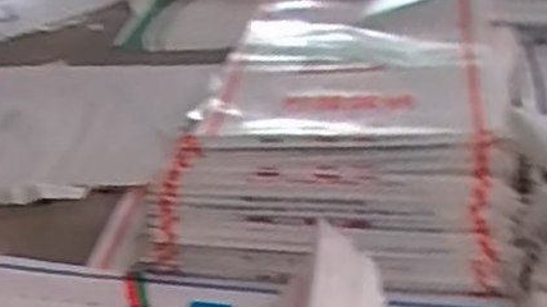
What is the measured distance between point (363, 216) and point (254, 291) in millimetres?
192

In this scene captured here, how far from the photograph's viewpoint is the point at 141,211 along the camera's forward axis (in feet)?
4.437

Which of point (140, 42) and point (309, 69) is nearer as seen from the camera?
point (309, 69)

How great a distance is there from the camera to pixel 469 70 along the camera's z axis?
1566 millimetres

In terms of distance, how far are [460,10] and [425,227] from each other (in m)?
0.792

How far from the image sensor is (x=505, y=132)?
1316 millimetres

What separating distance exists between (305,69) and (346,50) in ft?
0.352

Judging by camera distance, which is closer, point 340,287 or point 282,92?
point 340,287

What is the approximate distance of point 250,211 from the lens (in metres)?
1.260

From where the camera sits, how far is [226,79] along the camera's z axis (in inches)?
71.57

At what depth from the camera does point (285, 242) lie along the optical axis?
4.079 feet

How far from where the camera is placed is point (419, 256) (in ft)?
3.889

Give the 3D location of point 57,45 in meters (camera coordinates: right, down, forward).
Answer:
(-0.667, -0.334, 2.606)

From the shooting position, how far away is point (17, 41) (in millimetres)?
2658

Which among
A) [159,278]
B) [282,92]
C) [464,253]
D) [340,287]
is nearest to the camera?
[340,287]

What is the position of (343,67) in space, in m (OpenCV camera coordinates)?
(0.148, -0.182, 1.798)

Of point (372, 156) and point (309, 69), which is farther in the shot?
point (309, 69)

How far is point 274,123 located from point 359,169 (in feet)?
0.741

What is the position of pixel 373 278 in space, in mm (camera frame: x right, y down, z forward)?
(124, 155, 1057)

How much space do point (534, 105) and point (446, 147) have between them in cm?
32.8

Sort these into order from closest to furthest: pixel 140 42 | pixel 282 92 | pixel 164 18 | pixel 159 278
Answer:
pixel 159 278 → pixel 282 92 → pixel 164 18 → pixel 140 42

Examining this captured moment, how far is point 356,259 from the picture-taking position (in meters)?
1.064

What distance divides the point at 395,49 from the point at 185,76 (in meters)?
0.562
